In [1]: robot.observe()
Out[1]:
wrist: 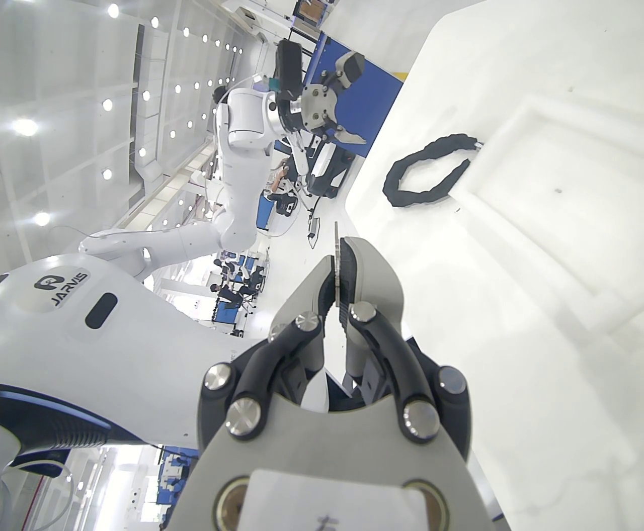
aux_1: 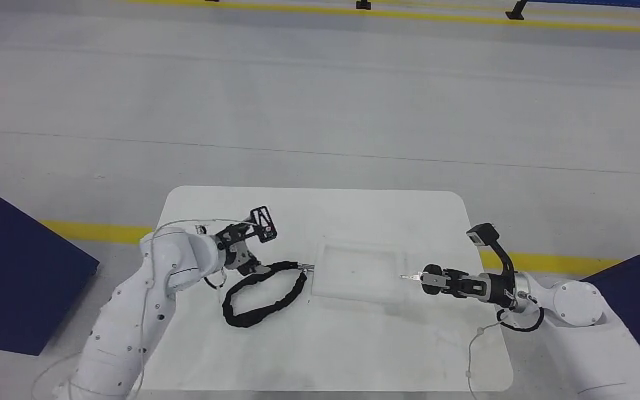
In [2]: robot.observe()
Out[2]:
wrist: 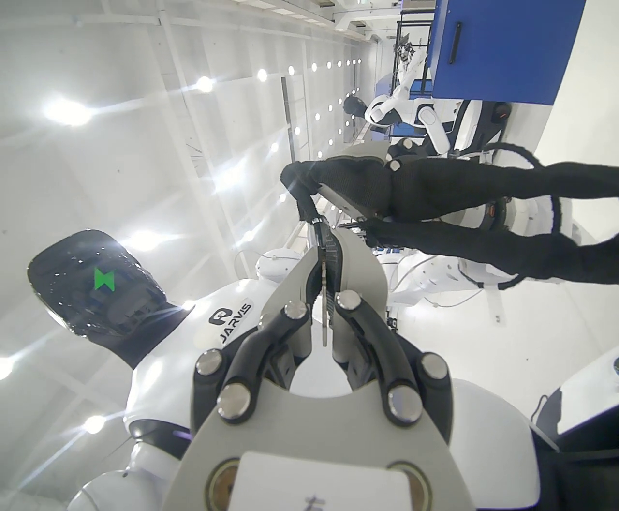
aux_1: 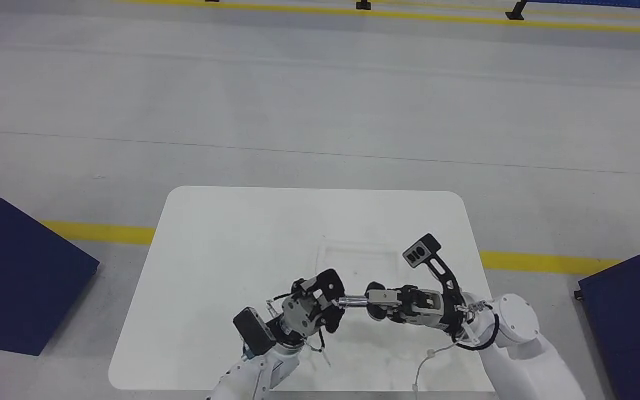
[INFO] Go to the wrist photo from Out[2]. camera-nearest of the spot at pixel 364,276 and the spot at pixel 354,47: The spot at pixel 364,276.
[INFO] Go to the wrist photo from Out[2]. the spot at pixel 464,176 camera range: 0.14 m.
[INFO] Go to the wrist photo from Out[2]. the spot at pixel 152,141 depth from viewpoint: 2.92 m.
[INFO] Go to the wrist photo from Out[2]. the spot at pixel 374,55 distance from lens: 6.42 m.
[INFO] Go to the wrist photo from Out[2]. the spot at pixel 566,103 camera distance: 0.47 m.
